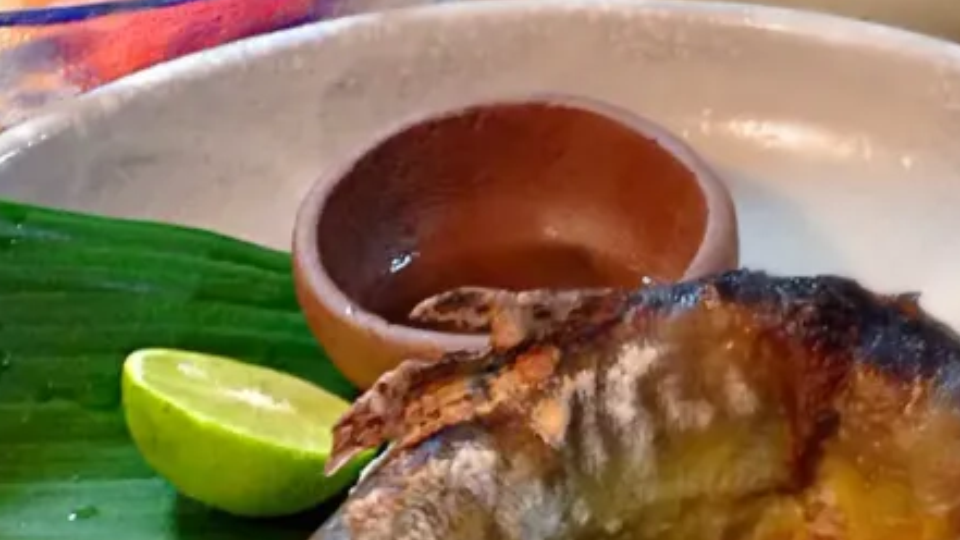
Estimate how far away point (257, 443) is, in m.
0.295
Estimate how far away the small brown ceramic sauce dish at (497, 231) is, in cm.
33.5
